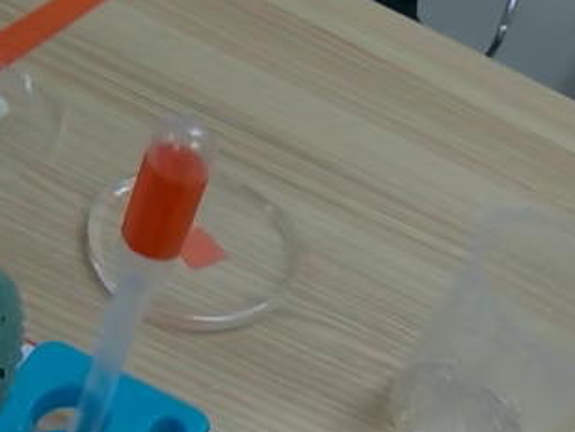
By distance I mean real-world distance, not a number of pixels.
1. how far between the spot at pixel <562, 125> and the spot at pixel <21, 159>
Approximately 35.5 cm
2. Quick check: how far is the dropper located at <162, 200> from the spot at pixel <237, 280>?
Approximately 19.0 cm
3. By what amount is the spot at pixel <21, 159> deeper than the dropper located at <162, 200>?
Approximately 20.7 cm
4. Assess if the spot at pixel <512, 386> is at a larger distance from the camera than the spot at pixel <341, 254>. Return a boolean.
False
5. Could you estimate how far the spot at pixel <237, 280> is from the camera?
Approximately 32.5 cm
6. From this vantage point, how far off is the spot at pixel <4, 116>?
Approximately 35.9 cm
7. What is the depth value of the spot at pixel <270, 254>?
Approximately 34.1 cm
